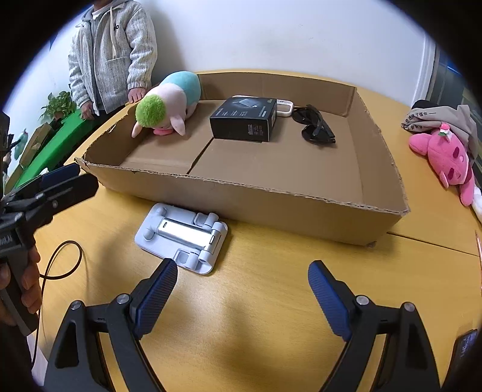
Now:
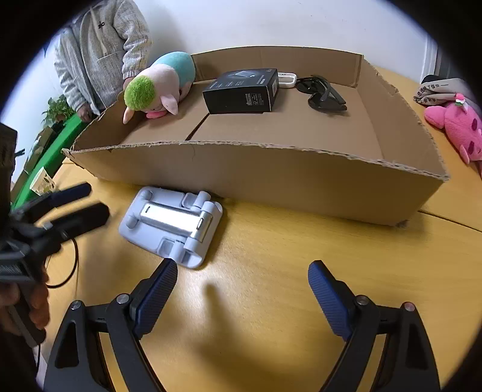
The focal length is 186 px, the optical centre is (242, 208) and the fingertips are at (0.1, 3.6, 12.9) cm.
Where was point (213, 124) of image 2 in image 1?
[217, 149]
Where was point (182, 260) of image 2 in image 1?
[195, 268]
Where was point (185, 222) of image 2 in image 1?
[198, 237]
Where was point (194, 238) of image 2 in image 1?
[207, 251]
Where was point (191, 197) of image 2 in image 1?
[202, 216]
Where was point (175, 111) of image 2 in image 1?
[183, 132]
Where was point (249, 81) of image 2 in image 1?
[251, 112]
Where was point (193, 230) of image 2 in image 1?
[206, 244]
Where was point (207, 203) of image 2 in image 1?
[216, 223]
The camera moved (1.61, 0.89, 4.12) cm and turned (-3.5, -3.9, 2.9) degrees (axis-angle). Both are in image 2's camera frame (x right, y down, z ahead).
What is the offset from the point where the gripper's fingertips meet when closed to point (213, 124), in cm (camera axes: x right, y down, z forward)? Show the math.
In image 1: (217, 149)
Lens distortion: too large to triangulate
Depth by eye ≈ 24.9 cm
Right of the camera ≈ -4.2 cm
Down from the camera ≈ -12.2 cm
Offset = (right, down, depth) - fingertips = (-4.2, -12.2, 24.9) - (0.1, 3.6, 12.9) = (-4.3, -15.8, 12.0) cm
Between the fingers? no
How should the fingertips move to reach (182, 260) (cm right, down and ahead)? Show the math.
In image 1: (195, 268)
Lens distortion: small
Without the rotation = (195, 268) rotated by (3.5, 3.9, -2.9) degrees = (212, 257)
Shift in x = 212 - 182 = 30 px
Pixels from centre = 212 - 242 = -30 px
Depth = (focal length × move right - pixels from centre × move ahead) / shift = (186 × 1.61 - (-30) × 4.12) / 30 = (299.46 - (-123.6)) / 30 = 423.06 / 30 = 14.1 cm
Right of the camera ≈ -4.9 cm
Down from the camera ≈ 4.2 cm
Offset = (right, down, depth) - fingertips = (-4.9, 4.2, 14.1) - (0.1, 3.6, 12.9) = (-5.0, 0.6, 1.2) cm
Between the fingers? maybe
